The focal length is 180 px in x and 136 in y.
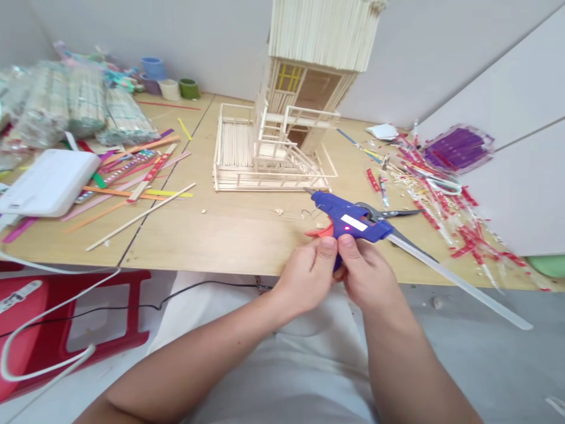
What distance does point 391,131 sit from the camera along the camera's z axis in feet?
2.04

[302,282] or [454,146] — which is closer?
[302,282]

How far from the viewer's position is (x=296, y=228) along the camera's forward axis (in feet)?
1.08

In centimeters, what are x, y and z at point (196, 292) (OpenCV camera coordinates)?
(-16.3, 20.0, 33.8)

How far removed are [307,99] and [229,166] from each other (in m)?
0.26

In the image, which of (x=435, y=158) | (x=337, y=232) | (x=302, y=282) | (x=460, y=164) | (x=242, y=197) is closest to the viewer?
(x=302, y=282)

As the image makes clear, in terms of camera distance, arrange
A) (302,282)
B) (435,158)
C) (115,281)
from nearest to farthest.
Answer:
(302,282) < (435,158) < (115,281)

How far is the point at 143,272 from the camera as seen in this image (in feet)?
2.48

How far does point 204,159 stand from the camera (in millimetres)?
367

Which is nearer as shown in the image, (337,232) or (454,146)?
(337,232)

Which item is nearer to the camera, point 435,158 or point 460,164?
point 460,164

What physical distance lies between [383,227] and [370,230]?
1.3cm

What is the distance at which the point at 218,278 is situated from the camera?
0.37m

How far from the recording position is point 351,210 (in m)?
0.21

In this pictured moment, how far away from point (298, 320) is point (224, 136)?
1.798 feet

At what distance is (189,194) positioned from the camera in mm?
314

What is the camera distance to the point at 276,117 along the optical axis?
331 millimetres

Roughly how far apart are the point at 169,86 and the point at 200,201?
42.4 cm

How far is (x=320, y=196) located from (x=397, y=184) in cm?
34.2

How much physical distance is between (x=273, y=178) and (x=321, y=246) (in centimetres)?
23.3

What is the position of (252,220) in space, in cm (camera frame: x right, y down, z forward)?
(-5.2, 2.0, 31.6)

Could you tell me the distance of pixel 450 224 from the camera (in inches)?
17.01

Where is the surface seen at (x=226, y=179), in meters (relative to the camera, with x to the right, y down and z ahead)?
(-0.108, -0.084, 0.349)
